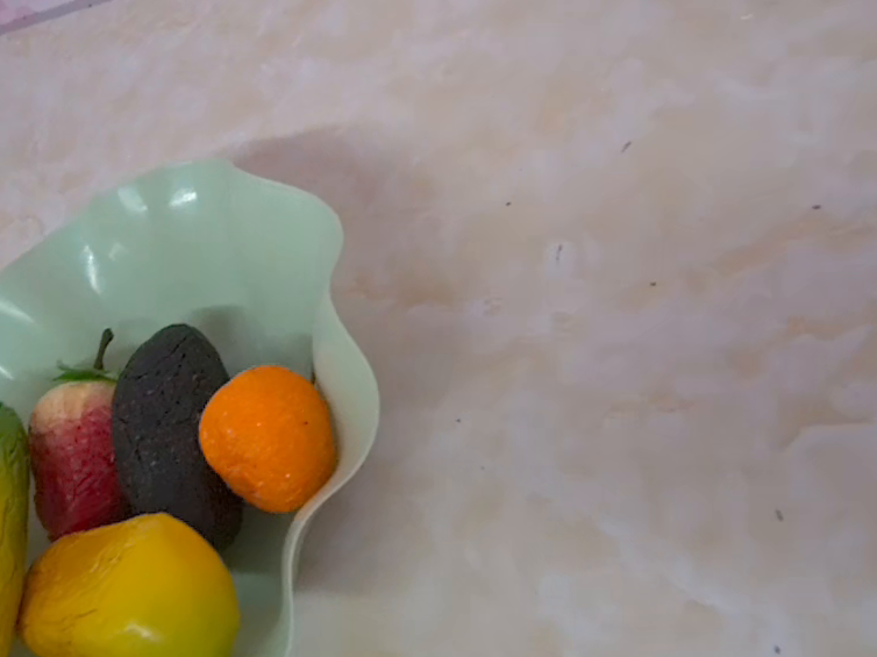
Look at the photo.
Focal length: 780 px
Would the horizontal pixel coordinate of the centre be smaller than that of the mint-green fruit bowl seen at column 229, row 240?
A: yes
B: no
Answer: B: no
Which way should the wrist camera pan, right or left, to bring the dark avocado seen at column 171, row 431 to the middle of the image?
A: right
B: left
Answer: B: left
